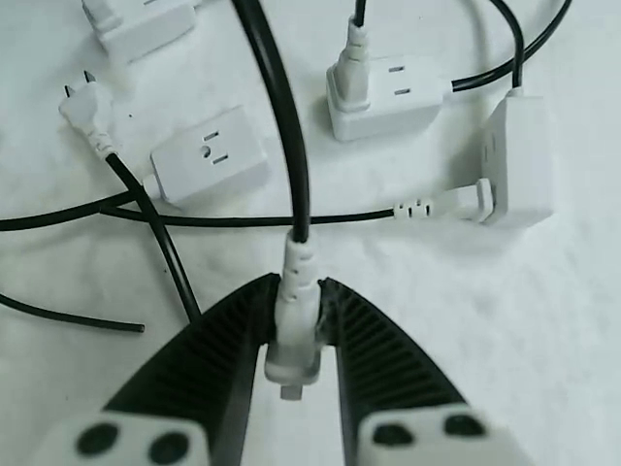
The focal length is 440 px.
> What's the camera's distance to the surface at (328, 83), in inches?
around 7.6 inches
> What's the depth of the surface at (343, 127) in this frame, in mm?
around 192 millimeters
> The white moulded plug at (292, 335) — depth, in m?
around 0.121 meters
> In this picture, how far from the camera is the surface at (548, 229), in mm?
around 185 millimeters
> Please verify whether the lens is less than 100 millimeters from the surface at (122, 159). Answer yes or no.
no
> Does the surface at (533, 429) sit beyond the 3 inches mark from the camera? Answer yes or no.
yes
